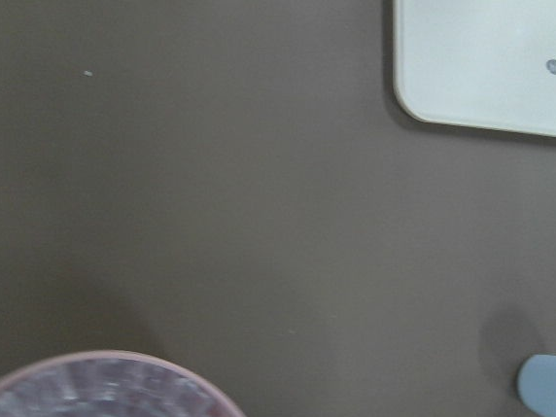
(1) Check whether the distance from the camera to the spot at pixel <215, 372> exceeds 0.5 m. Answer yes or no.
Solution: no
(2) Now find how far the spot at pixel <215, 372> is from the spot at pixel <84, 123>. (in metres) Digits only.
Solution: 0.223
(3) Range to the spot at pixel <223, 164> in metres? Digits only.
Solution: 0.378
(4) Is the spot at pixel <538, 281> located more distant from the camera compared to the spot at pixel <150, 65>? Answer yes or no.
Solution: yes
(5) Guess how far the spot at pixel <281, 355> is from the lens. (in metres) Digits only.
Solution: 0.383
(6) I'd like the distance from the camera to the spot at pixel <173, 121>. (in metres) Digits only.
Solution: 0.369
